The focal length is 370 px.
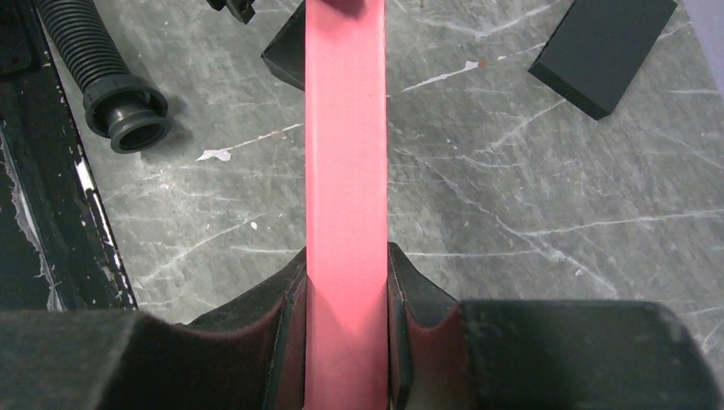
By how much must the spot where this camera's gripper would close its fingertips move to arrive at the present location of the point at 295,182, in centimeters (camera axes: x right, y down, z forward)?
(-7.1, -4.1, 24.1)

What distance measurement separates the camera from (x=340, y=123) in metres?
0.114

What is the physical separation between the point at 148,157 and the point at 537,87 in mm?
432

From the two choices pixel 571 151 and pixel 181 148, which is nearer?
pixel 181 148

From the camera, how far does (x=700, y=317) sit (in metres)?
0.425

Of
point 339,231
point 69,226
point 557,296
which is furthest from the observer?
point 557,296

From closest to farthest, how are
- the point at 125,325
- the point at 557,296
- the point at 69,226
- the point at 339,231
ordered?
1. the point at 125,325
2. the point at 339,231
3. the point at 69,226
4. the point at 557,296

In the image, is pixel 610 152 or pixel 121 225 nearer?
pixel 121 225

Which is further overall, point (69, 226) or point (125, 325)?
point (69, 226)

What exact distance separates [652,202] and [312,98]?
0.471 m

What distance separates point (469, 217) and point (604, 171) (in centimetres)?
17.2

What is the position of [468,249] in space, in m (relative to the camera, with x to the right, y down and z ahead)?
(0.108, 0.051, 0.403)

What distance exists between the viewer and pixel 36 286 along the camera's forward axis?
0.354 metres

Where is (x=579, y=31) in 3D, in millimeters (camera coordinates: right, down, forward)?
(234, -191, 407)

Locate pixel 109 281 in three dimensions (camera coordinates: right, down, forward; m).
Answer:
(-0.258, 0.078, 0.366)

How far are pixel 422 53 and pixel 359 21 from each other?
323mm

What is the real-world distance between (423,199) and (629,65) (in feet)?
0.908

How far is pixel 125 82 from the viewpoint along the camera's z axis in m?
0.326

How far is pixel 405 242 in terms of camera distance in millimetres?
397

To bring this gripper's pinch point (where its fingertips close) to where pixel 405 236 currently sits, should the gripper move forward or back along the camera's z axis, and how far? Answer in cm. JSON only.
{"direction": "forward", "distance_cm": 24.8}

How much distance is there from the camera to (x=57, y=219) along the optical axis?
36.4 centimetres

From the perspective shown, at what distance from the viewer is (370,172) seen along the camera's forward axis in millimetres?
113

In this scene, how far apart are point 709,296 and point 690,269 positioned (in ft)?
0.126

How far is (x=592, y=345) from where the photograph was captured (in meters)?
0.031

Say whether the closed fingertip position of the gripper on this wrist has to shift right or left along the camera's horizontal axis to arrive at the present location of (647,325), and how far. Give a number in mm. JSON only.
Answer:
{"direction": "right", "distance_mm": 30}

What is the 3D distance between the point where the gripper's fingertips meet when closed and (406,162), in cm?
26.6

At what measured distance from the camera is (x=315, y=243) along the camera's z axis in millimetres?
110
